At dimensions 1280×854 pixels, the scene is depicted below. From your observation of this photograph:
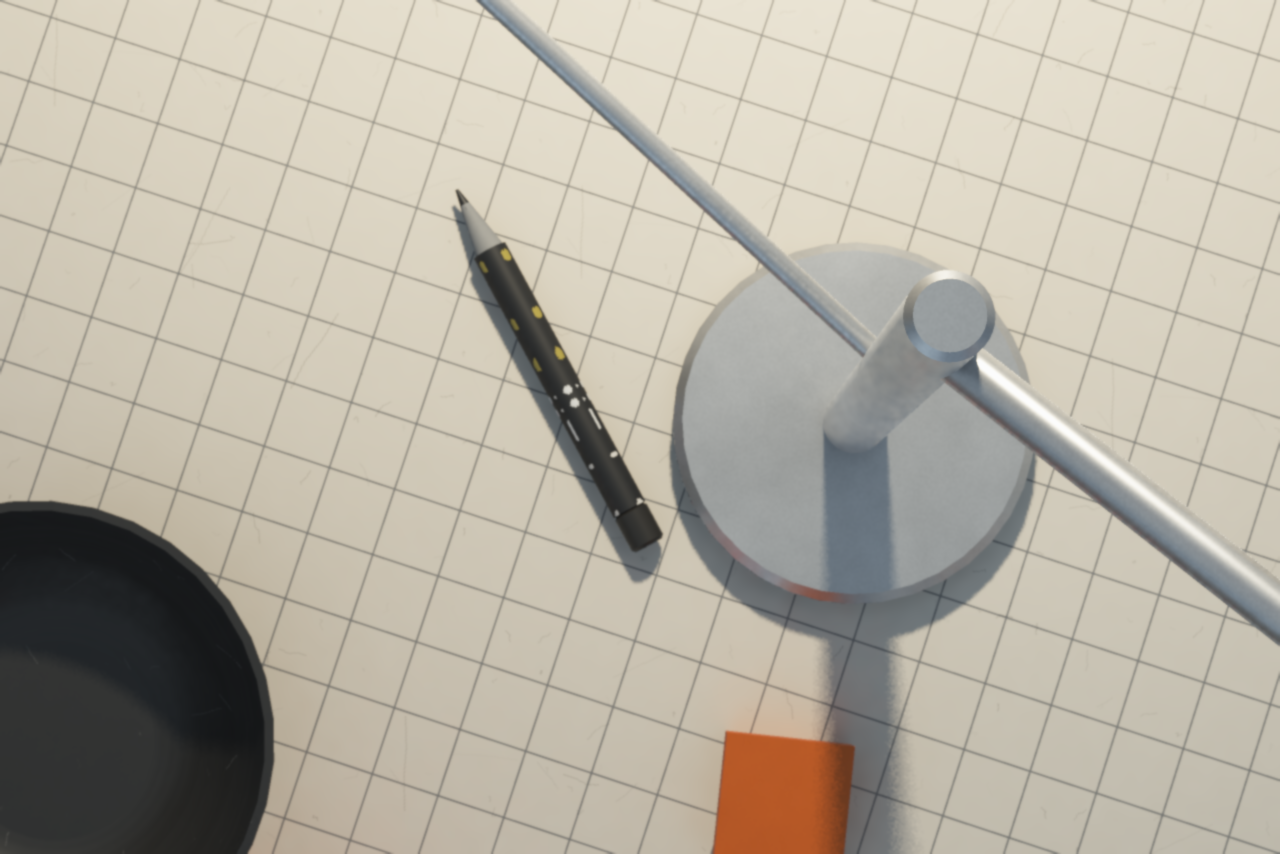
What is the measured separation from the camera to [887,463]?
985 mm

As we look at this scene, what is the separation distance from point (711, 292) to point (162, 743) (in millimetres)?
226

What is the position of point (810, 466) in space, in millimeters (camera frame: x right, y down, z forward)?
(54, 12, 985)

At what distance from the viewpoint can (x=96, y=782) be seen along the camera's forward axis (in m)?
0.988

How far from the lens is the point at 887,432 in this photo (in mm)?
905

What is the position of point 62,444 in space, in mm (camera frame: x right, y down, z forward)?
(-185, 6, 1000)

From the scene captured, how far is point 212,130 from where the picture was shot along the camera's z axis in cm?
100.7

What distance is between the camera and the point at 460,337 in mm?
1002

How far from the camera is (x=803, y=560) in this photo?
98.3cm

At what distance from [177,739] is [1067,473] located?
0.385 metres

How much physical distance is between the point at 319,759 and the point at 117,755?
64mm

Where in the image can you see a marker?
(560, 382)

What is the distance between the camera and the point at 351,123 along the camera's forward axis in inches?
39.66

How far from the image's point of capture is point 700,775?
0.992 meters
